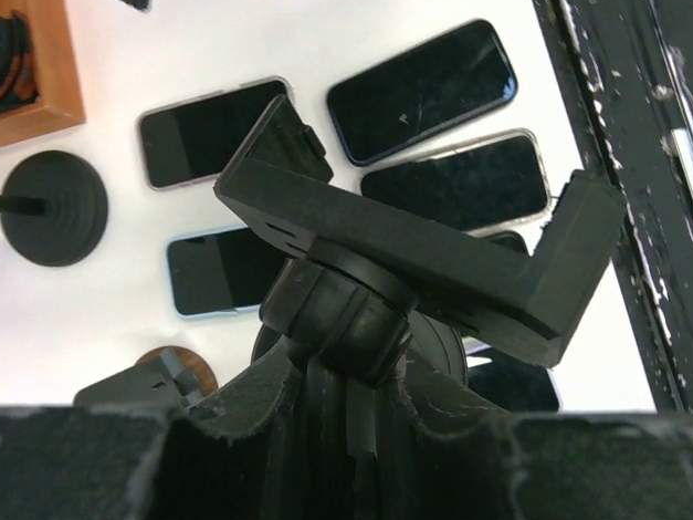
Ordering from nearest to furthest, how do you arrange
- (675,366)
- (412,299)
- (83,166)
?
1. (412,299)
2. (675,366)
3. (83,166)

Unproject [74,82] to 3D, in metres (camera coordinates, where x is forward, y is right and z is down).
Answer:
(0.458, -0.261, -0.170)

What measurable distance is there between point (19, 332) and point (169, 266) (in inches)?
7.27

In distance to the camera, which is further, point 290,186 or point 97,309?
point 97,309

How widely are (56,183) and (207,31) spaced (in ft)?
0.659

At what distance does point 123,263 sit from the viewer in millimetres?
457

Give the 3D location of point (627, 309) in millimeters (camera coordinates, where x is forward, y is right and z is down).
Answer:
(376, 224, 39)

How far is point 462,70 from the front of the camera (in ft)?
1.278

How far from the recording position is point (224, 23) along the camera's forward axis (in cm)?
43.6

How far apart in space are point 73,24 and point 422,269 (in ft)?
1.723

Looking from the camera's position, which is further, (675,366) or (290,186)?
(675,366)

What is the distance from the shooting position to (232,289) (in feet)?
1.395

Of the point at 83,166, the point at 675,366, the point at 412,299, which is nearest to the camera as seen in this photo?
the point at 412,299

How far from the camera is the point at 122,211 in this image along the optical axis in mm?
457

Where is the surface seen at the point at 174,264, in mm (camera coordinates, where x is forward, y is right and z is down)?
(436, -157, 5)

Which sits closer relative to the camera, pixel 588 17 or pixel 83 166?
pixel 588 17

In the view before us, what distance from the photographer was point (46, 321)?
47.3cm

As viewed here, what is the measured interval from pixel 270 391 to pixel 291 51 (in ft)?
1.315

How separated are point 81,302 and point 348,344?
44.8cm

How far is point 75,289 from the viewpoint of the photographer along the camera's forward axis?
0.467 meters

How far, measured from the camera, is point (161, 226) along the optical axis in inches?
17.68

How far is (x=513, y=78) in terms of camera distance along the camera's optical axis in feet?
1.255

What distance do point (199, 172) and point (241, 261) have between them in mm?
92
